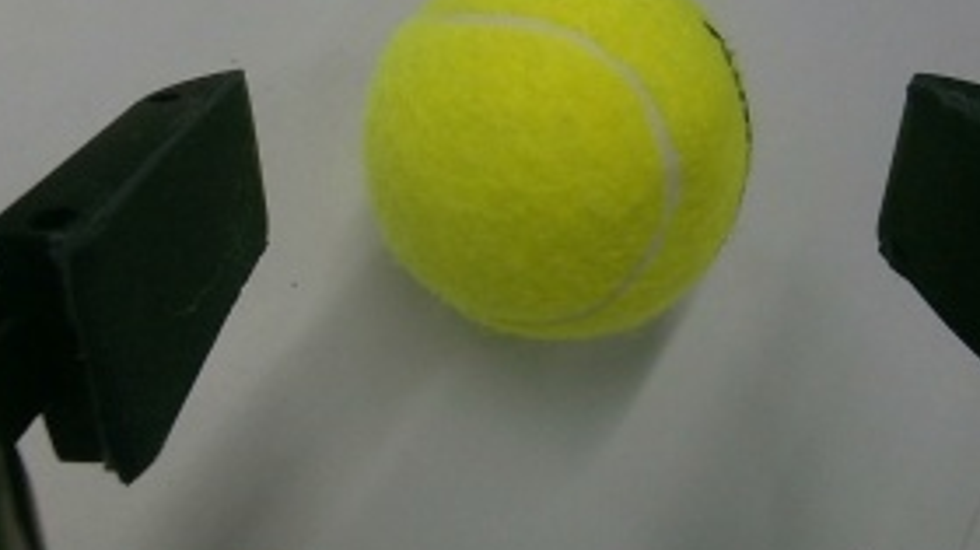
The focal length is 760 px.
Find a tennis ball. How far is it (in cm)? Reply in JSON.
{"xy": [558, 127], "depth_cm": 10.4}
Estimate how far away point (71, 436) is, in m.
0.070
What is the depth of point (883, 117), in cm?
19.4
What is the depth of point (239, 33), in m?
0.169
